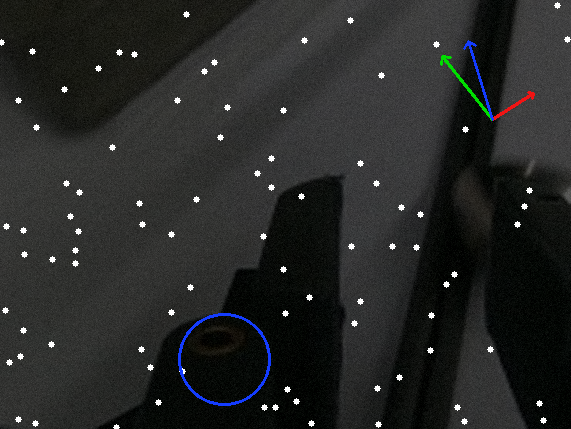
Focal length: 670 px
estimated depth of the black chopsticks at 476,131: 16.4 cm
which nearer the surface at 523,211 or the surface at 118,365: The surface at 523,211
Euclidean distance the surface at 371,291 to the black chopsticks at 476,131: 5.0 cm
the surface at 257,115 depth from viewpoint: 17.0 cm
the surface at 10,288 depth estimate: 15.3 cm
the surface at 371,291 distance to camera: 14.9 cm
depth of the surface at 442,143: 16.4 cm
